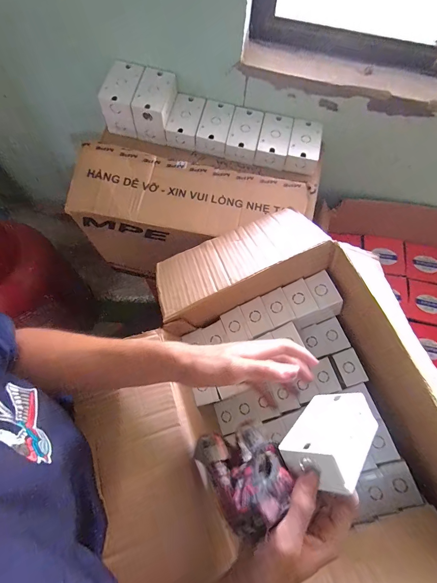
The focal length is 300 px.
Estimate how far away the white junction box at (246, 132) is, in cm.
63.9
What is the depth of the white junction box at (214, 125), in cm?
64.1
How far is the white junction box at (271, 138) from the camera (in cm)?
63.7
